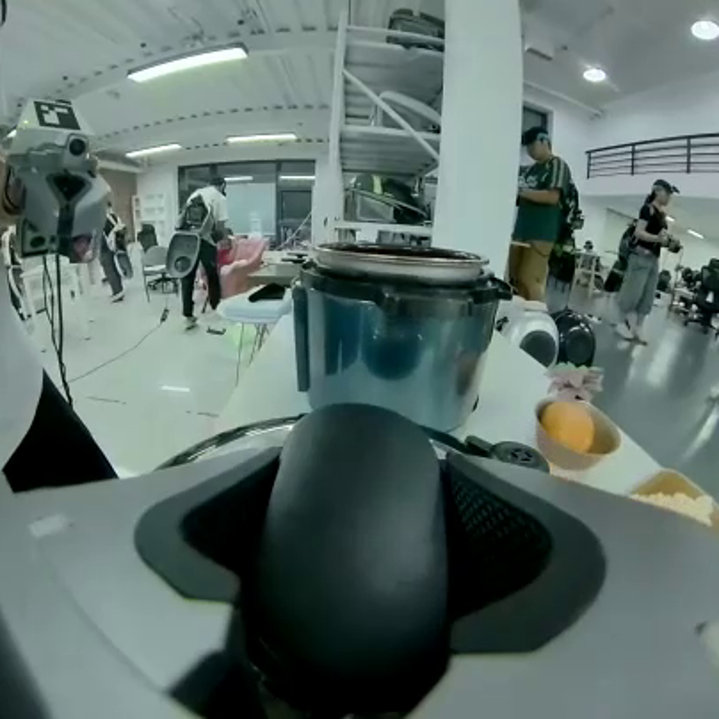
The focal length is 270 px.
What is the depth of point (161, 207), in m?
5.103
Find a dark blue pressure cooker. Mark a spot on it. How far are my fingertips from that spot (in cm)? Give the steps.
Where the fingertips would meet: at (352, 454), depth ≈ 10.7 cm
Dark blue pressure cooker: at (394, 333), depth ≈ 24.4 cm
Forward = object depth - fingertip depth = 24.4 - 10.7 = 13.7 cm
Right of the fingertips ≈ 3.0 cm
Down from the fingertips ≈ -4.8 cm
Total distance = √(forward² + right² + down²) = √(13.7² + 3.0² + (-4.8)²) = 14.8 cm
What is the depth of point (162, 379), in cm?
168.9
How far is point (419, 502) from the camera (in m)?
0.084
